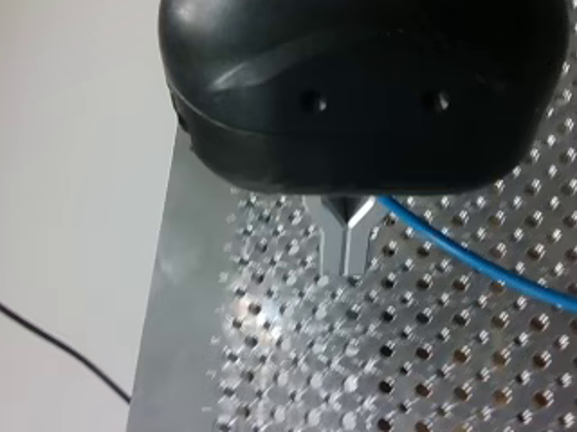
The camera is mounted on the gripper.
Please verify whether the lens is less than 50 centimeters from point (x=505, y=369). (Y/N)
Y
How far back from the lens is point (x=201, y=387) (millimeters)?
324 millimeters
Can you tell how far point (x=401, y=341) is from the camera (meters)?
0.305 meters
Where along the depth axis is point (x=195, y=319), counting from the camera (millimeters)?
339 millimeters
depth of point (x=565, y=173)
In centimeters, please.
31.4 centimeters
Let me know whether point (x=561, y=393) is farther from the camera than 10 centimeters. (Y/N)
Y
